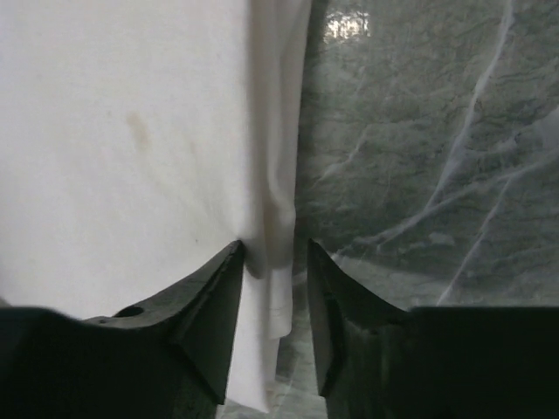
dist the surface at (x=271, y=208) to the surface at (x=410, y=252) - 6.0 centimetres.
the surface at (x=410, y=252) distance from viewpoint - 13.9 centimetres.
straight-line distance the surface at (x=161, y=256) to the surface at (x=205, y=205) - 5.0 centimetres.
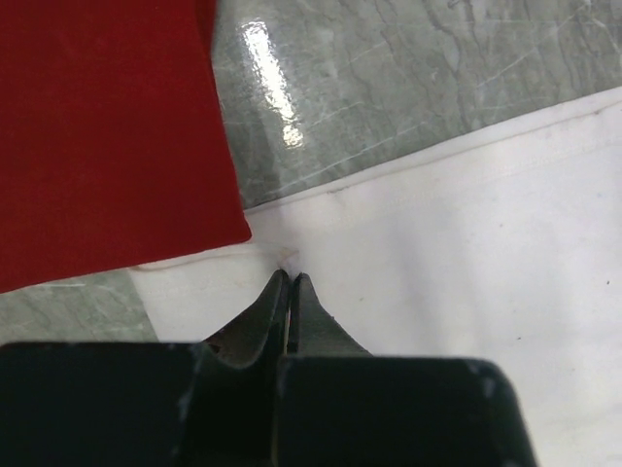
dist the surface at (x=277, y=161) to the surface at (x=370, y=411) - 16.7 centimetres.
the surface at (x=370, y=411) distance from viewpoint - 3.1 centimetres.
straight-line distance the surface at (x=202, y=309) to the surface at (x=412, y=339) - 12.2 centimetres.
